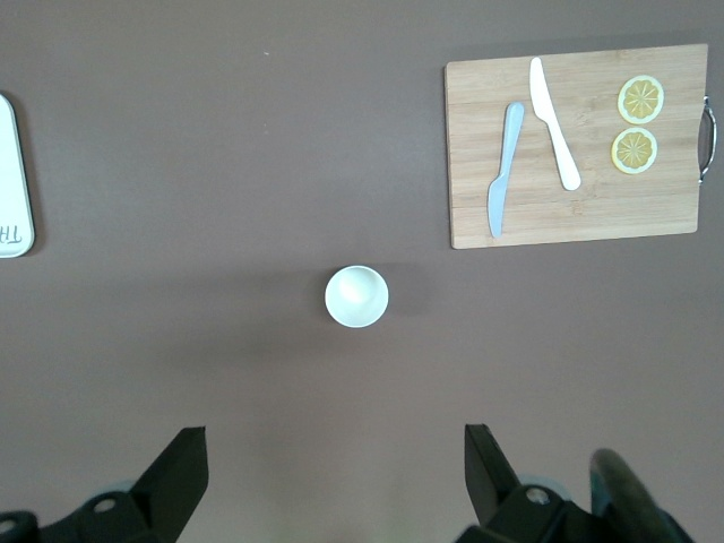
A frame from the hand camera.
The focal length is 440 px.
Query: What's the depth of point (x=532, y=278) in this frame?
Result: Around 61.1 cm.
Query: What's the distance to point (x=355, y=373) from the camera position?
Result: Close to 63.3 cm.
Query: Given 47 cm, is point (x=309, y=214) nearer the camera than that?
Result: nope
